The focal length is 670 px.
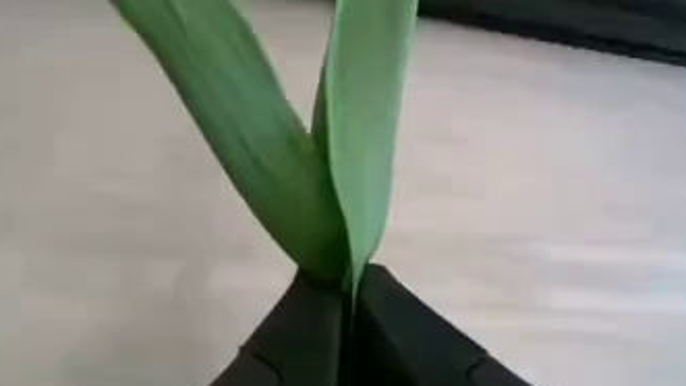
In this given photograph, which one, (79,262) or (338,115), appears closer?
(338,115)

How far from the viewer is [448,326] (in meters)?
0.082

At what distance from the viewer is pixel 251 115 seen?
0.104 m

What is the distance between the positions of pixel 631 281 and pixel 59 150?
20.2 cm

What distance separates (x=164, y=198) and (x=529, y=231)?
0.127 meters

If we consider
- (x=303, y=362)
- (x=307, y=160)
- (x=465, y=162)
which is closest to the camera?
(x=303, y=362)

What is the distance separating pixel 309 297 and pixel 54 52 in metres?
0.156

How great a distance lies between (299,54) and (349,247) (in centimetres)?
14.1

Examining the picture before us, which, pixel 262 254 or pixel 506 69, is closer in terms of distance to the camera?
pixel 262 254

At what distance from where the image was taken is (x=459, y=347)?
7.7cm

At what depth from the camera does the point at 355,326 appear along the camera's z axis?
0.277 ft

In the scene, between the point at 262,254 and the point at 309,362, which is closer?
the point at 309,362

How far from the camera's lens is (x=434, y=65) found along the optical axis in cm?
24.9

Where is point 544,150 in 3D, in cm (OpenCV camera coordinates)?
(7.2, -1.6, 25.5)

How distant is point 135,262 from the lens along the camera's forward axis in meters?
0.197

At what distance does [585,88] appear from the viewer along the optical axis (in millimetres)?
269

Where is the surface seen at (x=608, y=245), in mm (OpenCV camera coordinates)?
(94, 19, 254)

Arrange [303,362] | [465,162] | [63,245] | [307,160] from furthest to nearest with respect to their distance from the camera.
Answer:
[465,162], [63,245], [307,160], [303,362]

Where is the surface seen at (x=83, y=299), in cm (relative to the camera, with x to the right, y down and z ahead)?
(-7.6, 3.1, 18.9)

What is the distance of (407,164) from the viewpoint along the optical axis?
23.5cm

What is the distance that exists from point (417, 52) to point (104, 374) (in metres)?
0.153

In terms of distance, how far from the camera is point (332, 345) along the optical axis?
0.249 feet

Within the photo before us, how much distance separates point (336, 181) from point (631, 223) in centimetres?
18.8
